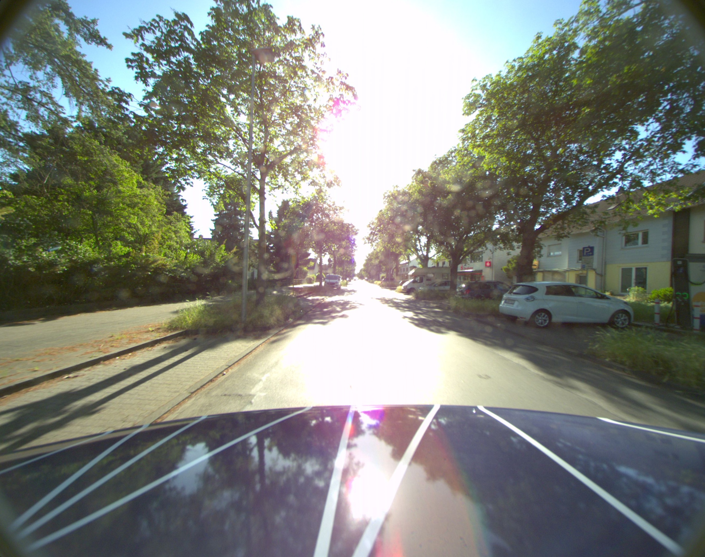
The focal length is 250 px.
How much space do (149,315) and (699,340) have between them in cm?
1715

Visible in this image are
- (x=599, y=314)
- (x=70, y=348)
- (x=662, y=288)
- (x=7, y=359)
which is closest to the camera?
(x=7, y=359)

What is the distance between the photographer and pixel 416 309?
1327 cm

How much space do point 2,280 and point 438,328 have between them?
12.1 m

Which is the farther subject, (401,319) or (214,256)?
(214,256)

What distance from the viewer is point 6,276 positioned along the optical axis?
251 inches

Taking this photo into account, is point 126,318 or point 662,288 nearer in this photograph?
point 126,318

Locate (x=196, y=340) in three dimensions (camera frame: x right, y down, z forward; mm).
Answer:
(-3942, 1489, 6204)

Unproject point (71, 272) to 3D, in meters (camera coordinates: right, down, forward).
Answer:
(-9.20, -0.28, 8.06)

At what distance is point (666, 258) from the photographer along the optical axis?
17680mm

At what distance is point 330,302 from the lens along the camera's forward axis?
1676cm

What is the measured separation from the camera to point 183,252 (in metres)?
16.1

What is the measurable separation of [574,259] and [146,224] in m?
33.7

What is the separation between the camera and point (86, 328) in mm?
6565

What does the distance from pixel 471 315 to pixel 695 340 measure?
5.95 m

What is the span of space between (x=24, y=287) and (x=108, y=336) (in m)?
4.12

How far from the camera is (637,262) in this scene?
19451mm

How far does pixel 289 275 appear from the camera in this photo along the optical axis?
36.8 m

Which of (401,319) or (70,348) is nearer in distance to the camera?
(70,348)

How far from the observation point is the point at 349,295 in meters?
23.2

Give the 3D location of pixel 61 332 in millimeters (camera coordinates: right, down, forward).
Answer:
(-7205, 1258, 6097)

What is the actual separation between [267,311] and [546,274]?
3201 cm

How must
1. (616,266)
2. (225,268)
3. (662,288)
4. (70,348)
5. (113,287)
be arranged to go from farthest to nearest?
1. (616,266)
2. (662,288)
3. (225,268)
4. (113,287)
5. (70,348)
